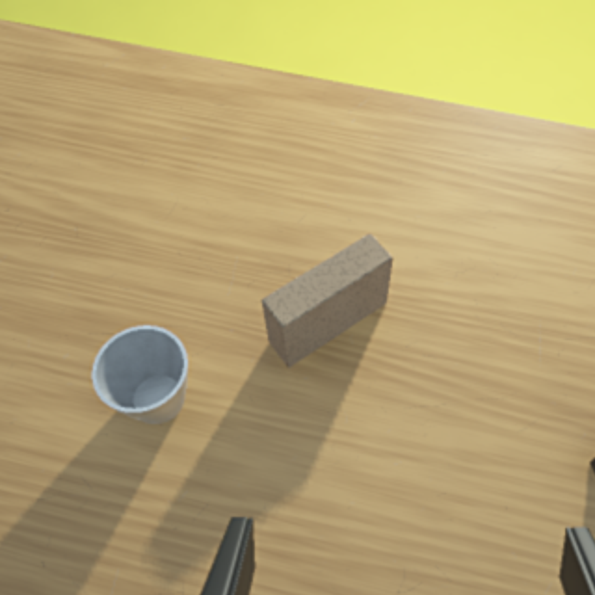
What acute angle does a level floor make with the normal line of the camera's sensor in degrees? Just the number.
60
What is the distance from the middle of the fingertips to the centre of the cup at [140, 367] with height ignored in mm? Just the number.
175
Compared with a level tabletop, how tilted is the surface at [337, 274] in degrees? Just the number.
0
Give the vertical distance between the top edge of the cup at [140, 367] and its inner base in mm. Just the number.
44
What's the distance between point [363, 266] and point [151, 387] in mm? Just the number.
147
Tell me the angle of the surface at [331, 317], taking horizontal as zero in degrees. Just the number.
90
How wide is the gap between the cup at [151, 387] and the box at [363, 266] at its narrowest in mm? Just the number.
49
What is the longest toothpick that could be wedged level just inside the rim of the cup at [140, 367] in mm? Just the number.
47
